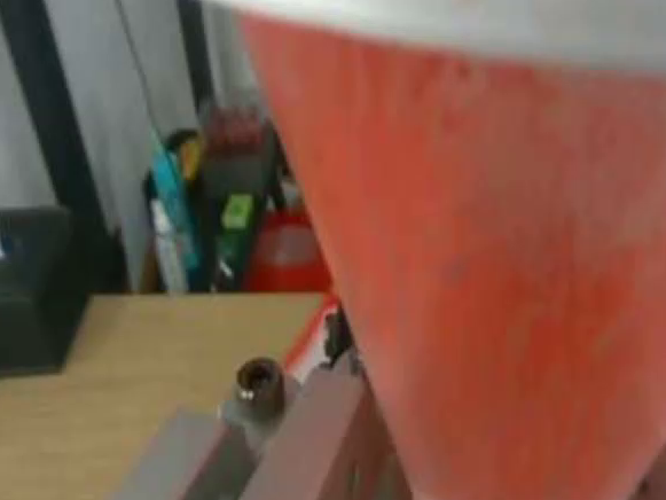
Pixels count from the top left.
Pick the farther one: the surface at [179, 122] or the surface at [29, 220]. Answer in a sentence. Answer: The surface at [179, 122] sits farther back.
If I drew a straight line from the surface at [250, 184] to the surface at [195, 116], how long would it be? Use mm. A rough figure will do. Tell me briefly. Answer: About 193 mm, straight-line.
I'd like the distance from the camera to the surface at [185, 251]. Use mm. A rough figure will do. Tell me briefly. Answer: Looks like 994 mm.
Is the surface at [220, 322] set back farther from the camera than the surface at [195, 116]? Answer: No.
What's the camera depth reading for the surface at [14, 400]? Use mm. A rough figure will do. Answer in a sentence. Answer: The camera is 660 mm from the surface at [14, 400].
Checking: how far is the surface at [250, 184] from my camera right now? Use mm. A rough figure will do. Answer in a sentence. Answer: I'd estimate 1184 mm.
